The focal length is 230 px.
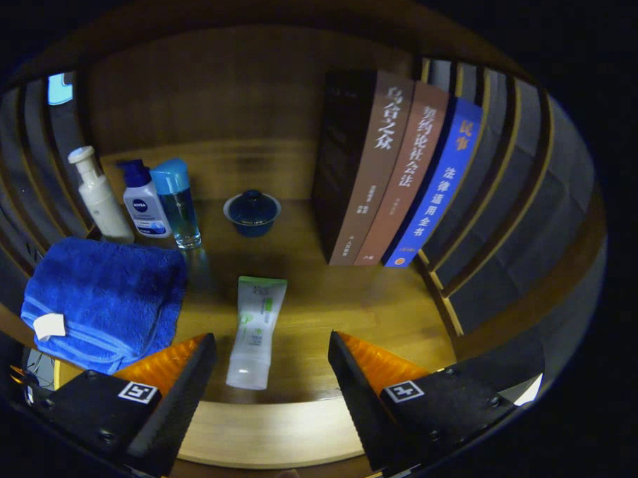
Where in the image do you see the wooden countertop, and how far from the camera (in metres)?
(355, 315), 0.256 metres

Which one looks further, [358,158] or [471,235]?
[471,235]

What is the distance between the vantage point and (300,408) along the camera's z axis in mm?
172

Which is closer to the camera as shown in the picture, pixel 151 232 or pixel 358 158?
pixel 358 158

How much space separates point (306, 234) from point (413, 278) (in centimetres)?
17.8

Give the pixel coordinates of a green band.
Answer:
(262,281)

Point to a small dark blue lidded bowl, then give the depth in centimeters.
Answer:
[252, 213], 29.1 centimeters

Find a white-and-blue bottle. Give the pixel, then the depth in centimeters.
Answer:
(145, 201), 22.8 centimeters

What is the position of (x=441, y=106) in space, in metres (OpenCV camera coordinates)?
(0.121, -0.137, 0.155)

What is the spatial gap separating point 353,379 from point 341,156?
237mm

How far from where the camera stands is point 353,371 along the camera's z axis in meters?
0.096

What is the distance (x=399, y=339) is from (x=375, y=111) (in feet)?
0.877

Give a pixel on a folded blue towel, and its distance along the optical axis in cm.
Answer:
(107, 301), 13.5 cm

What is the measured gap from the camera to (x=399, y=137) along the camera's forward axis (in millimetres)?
180

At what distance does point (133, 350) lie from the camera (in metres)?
0.118

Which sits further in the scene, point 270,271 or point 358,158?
point 270,271

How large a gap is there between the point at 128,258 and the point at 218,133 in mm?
236

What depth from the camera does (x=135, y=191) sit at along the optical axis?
215mm

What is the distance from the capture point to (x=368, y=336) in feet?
0.776

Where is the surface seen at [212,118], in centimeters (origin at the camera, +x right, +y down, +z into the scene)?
(-14.2, -20.3, 26.2)

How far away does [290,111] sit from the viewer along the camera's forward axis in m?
0.283

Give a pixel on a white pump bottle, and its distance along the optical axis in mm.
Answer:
[101, 195], 183 mm

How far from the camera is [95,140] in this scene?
20.7cm
